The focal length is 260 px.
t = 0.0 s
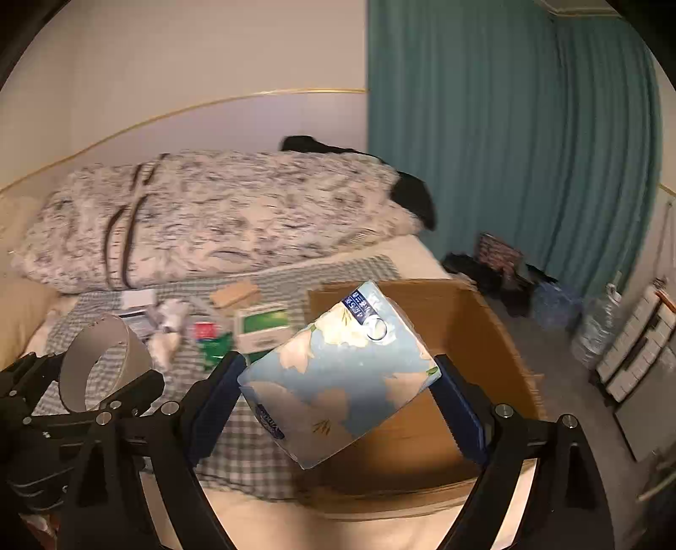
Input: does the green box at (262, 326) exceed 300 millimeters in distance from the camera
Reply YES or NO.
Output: YES
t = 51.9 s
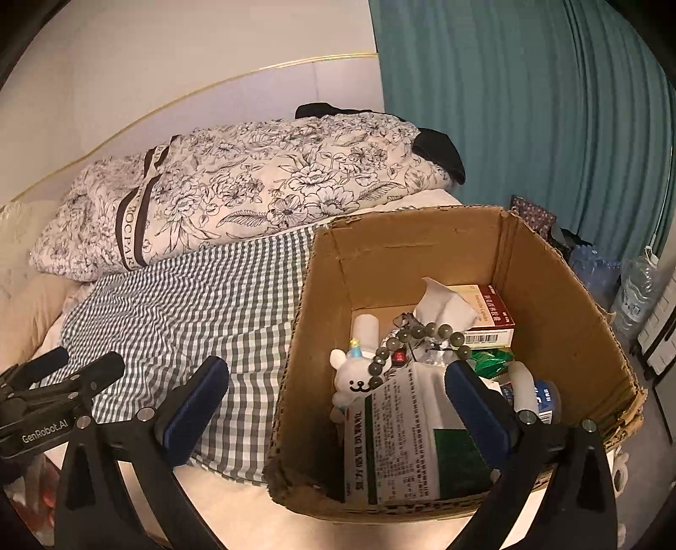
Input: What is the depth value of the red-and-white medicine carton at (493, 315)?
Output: Its depth is about 250 millimeters.
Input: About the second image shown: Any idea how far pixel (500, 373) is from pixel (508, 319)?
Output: I get 61 millimeters.
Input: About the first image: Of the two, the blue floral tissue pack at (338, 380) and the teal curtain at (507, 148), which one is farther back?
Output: Probably the teal curtain.
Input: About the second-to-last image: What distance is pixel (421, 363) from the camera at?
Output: It's 91 millimeters away.
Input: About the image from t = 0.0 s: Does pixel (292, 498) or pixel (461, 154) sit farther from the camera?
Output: Pixel (461, 154) is more distant.
